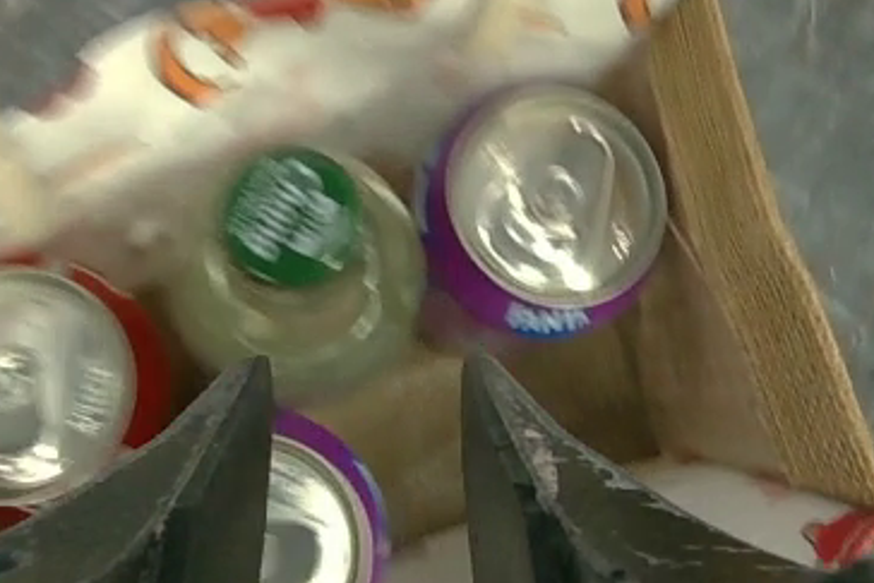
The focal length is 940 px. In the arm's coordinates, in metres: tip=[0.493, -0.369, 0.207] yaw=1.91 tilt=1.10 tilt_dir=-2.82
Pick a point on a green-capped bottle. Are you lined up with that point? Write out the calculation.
Green-capped bottle: pixel (306, 274)
Spot straight below the gripper: (342, 421)
Gap right in the picture ≈ -0.009 m
Gap up in the picture ≈ 0.018 m
Picture right, in the arm's axes = (cos(yaw), sin(yaw)) = (cos(1.91), sin(1.91)) = (-0.333, 0.943)
Picture up, in the arm's axes = (-sin(yaw), cos(yaw)) = (-0.943, -0.333)
Move = gap right · picture right + gap up · picture up = -0.009 · (-0.333, 0.943) + 0.018 · (-0.943, -0.333) = (-0.014, -0.014) m
Goal = tip + move = (0.493, -0.369) + (-0.014, -0.014) = (0.479, -0.383) m
Length of the move = √((-0.014)² + (-0.014)²) = 0.01980 m
Lined up (within 0.02 m)? 0.01980 < 0.02, so yes
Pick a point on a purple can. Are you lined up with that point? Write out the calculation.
Purple can: pixel (541, 193)
Spot straight below the gripper: (342, 421)
Gap right in the picture ≈ 0.047 m
Gap up in the picture ≈ 0.049 m
Picture right, in the arm's axes = (cos(yaw), sin(yaw)) = (cos(1.91), sin(1.91)) = (-0.333, 0.943)
Picture up, in the arm's axes = (-sin(yaw), cos(yaw)) = (-0.943, -0.333)
Move = gap right · picture right + gap up · picture up = 0.047 · (-0.333, 0.943) + 0.049 · (-0.943, -0.333) = (-0.062, 0.028) m
Goal = tip + move = (0.493, -0.369) + (-0.062, 0.028) = (0.431, -0.341) m
Length of the move = √((-0.062)² + 0.028²) = 0.068 m
Lined up (within 0.02 m)? 0.068 ≥ 0.02, so no
